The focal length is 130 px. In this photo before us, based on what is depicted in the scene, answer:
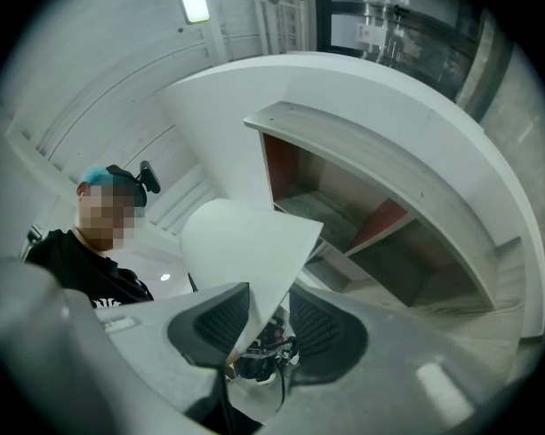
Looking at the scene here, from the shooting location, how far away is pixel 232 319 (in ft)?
0.273

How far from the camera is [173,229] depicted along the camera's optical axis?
1.956 meters

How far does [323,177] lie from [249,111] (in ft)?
1.067

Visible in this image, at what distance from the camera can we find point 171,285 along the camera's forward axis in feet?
9.647

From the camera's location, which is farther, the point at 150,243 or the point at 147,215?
the point at 150,243

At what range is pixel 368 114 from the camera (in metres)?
0.175

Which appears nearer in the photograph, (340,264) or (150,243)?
(340,264)

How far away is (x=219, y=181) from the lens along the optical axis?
1535mm

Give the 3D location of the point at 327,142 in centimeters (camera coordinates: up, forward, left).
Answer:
(11.1, 17.6, -8.2)

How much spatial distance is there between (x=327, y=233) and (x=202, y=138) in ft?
3.575

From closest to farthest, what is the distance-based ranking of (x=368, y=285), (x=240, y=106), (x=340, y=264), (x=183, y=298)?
(x=183, y=298) → (x=240, y=106) → (x=368, y=285) → (x=340, y=264)

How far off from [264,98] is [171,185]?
1767 millimetres

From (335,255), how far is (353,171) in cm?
67.4

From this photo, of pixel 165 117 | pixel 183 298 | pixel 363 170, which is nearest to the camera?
pixel 183 298

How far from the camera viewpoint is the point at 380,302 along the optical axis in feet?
1.289

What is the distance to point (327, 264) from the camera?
883 mm

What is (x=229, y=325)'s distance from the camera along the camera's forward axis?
0.260 feet

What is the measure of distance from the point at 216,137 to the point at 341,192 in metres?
0.747

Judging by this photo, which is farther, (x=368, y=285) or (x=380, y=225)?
(x=368, y=285)

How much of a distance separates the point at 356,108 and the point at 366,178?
0.157 metres

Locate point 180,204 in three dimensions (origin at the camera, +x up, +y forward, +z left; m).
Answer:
(0.198, 1.820, 1.419)

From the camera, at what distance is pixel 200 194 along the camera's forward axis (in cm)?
205.3

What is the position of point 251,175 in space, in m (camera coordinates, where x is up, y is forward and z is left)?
(0.246, 0.758, 0.124)
